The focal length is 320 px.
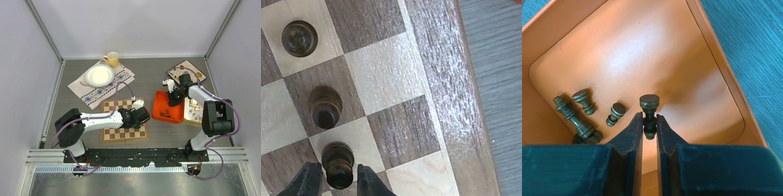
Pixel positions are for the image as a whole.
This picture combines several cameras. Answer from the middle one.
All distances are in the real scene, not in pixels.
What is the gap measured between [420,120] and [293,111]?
61 mm

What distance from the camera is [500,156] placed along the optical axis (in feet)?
0.659

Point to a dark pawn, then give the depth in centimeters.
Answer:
(338, 157), 14.3 centimeters

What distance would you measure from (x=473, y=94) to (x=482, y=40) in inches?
1.45

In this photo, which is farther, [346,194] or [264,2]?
[346,194]

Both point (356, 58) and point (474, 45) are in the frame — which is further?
point (474, 45)

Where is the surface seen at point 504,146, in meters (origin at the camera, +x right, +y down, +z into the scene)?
(0.066, 0.029, 0.200)

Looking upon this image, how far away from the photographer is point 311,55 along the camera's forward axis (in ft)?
0.469

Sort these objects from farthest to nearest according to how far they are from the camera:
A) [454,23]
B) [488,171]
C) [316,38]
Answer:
[488,171], [454,23], [316,38]

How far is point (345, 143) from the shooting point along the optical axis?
0.506ft

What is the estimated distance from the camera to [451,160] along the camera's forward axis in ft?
0.550

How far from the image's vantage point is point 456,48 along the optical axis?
156 millimetres

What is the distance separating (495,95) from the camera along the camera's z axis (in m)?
0.192

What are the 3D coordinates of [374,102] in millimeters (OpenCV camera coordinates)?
(-8, 2, 153)

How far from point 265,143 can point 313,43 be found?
5.6cm

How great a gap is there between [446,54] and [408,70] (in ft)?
0.062

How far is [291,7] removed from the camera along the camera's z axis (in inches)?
5.41

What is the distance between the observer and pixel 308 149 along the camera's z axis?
0.496ft
